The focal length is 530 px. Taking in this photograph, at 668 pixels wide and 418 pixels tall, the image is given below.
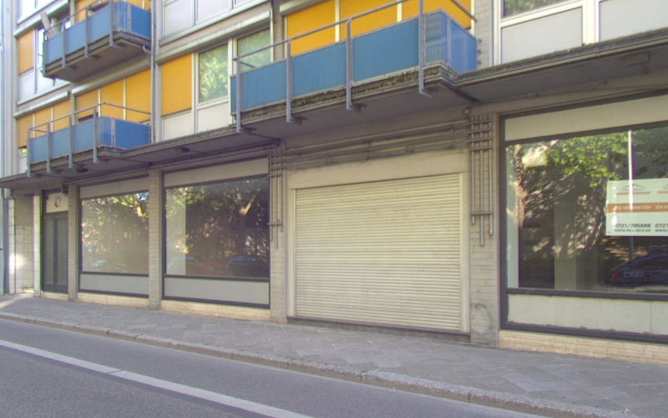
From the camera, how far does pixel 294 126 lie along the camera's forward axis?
31.2ft

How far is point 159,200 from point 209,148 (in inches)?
95.7

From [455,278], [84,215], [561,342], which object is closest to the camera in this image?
[561,342]

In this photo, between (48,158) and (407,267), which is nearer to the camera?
(407,267)

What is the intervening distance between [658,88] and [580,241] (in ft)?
19.6

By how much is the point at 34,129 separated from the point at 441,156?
14026 millimetres

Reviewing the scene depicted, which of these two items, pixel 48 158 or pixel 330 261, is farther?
pixel 48 158

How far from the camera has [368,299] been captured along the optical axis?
30.9 feet

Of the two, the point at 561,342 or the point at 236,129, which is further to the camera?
the point at 236,129

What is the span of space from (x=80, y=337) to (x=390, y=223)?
6.18 meters

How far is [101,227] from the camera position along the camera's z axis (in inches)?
612

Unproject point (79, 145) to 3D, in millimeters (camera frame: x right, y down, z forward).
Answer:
(-6160, -1516, 12302)

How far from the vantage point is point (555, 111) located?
7.94 meters

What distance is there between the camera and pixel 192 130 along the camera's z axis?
40.4ft

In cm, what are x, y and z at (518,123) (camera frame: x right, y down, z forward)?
(264, -118, 825)

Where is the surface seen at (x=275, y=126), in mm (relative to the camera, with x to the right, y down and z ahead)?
(-1052, -1408, 9456)

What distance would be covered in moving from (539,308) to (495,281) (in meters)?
0.67

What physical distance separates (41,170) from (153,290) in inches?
178

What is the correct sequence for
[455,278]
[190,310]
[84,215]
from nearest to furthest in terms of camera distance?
[455,278]
[190,310]
[84,215]

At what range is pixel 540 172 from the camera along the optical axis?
42.4 feet

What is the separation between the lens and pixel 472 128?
8.45 m

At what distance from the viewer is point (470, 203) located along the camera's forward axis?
8522 mm

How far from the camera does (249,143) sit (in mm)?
10888
